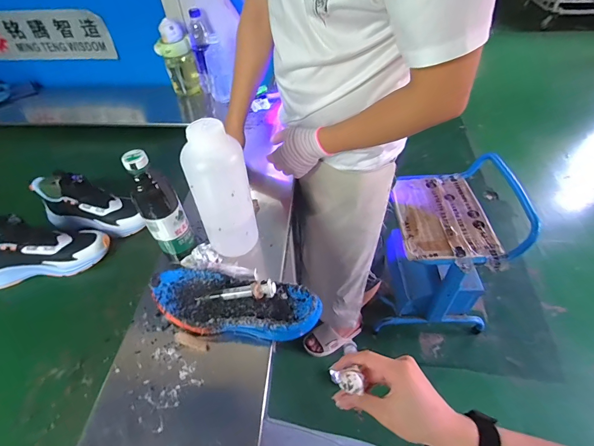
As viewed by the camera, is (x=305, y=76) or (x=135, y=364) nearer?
(x=135, y=364)

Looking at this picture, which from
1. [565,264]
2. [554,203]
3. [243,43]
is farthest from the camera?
[554,203]

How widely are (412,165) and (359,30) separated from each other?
59.87 inches

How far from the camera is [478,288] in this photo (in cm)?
109.3

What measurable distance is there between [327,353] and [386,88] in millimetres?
941

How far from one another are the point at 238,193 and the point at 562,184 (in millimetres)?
2154

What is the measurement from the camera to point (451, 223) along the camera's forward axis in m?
1.017

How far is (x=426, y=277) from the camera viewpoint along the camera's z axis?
116.5 centimetres

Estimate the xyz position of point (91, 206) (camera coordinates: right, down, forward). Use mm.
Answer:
(-417, -34, 680)

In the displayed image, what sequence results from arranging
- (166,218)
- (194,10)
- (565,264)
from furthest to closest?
(565,264), (194,10), (166,218)

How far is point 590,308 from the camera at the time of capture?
4.485 ft

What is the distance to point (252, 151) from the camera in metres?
0.952

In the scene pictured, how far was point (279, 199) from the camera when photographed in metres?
0.854

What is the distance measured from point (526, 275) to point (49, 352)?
1657 millimetres

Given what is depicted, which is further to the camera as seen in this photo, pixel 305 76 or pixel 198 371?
pixel 305 76

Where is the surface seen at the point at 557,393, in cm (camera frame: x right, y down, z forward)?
(89.7, 58.6, 115.4)

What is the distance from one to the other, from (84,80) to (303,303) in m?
1.120

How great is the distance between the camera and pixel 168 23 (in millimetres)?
914

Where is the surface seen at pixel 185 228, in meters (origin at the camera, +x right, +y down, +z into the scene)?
(-0.189, 0.010, 0.567)

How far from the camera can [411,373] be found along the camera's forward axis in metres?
0.367

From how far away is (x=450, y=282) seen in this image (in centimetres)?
106.2

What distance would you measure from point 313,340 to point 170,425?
82.4 cm

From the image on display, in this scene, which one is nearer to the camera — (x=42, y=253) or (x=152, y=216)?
(x=152, y=216)
